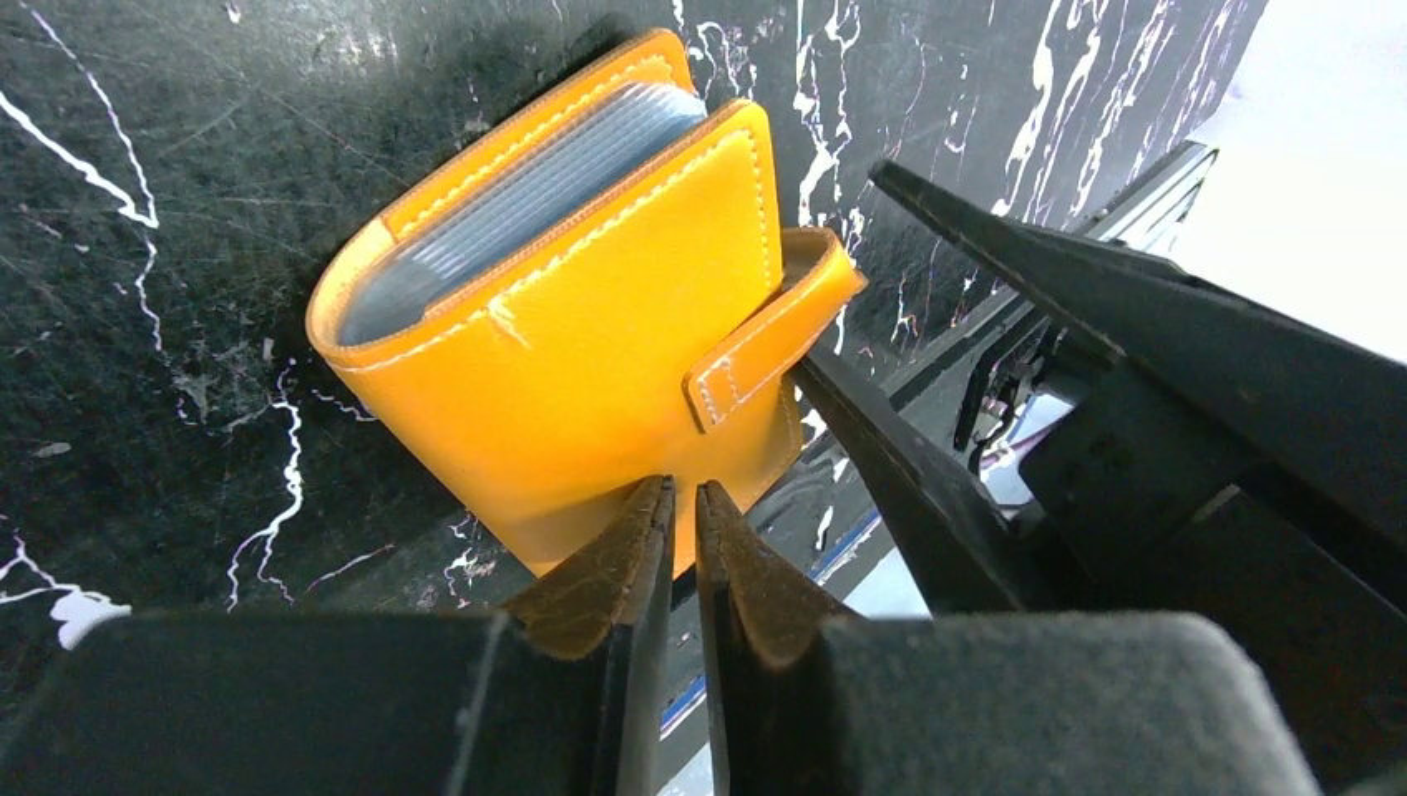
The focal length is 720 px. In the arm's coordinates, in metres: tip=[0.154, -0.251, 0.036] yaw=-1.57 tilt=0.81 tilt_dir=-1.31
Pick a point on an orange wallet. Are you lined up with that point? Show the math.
Orange wallet: pixel (578, 373)
Going straight down, the gripper lands at: (590, 425)
Gap right in the image: about -0.021 m
Gap up in the image: about 0.041 m
Image right, in the arm's axes = (cos(yaw), sin(yaw)) = (cos(-1.57), sin(-1.57)) = (0.001, -1.000)
Image up, in the arm's axes = (-sin(yaw), cos(yaw)) = (1.000, 0.001)
Move = gap right * image right + gap up * image up = -0.021 * (0.001, -1.000) + 0.041 * (1.000, 0.001) = (0.041, 0.021) m
Goal = tip + move = (0.154, -0.251) + (0.041, 0.021) = (0.195, -0.230) m
Length of the move = sqrt(0.041^2 + 0.021^2) = 0.046 m
Lined up (within 0.02 m)? 0.046 >= 0.02, so no
